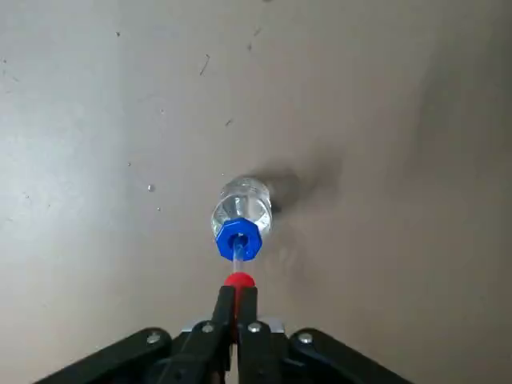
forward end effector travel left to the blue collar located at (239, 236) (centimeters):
9
